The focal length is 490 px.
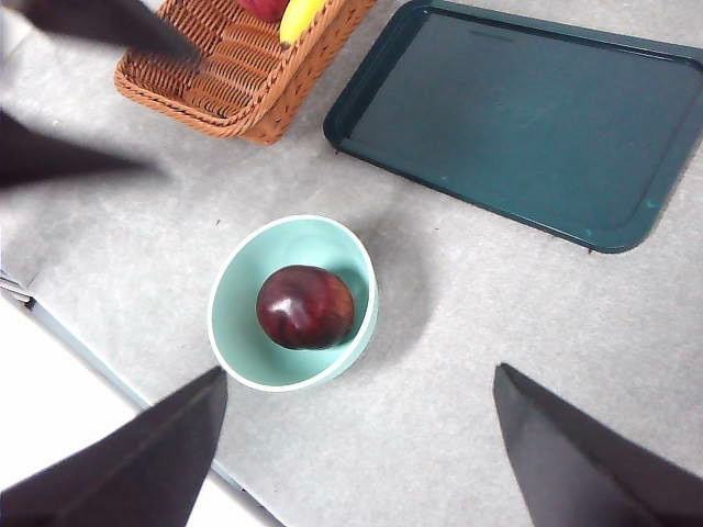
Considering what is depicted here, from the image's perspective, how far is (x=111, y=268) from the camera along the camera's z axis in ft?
1.51

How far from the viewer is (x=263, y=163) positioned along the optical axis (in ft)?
1.47

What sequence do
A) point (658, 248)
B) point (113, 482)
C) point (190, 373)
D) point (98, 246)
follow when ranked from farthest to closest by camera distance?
point (98, 246), point (190, 373), point (658, 248), point (113, 482)

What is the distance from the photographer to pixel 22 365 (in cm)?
45.2

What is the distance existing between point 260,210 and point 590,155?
260 millimetres

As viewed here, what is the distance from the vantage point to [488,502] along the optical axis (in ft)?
0.95

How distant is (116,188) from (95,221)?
0.04 m

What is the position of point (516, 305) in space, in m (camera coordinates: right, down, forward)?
(0.102, 0.029, 0.324)

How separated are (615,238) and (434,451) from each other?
0.17 metres

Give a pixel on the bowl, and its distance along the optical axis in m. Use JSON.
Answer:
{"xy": [236, 295], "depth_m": 0.348}

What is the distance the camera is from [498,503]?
28.6 cm

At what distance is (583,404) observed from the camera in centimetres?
29.0

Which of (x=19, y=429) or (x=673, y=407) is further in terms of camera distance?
(x=19, y=429)

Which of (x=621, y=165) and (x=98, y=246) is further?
(x=98, y=246)

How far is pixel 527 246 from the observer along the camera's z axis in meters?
0.34

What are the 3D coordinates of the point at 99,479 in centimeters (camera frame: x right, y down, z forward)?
(-3.9, 3.3, 7.5)

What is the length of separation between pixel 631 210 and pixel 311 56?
27.8cm

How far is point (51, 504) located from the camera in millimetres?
69
